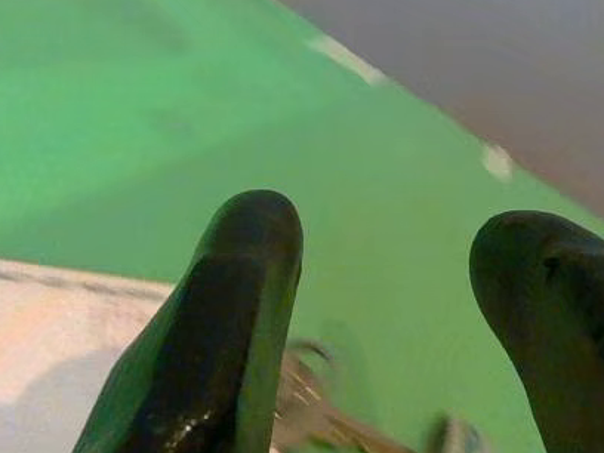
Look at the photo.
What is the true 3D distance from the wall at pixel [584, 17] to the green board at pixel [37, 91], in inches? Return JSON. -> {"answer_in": 16.5}
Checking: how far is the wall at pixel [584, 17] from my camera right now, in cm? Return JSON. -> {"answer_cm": 45.3}
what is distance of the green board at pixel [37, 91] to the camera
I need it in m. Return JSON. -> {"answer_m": 0.205}
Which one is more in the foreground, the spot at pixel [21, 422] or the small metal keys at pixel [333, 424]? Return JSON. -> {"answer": "spot at pixel [21, 422]"}
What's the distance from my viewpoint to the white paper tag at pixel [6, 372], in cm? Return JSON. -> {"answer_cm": 13.0}
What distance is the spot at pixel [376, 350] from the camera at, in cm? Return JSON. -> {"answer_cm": 18.1}
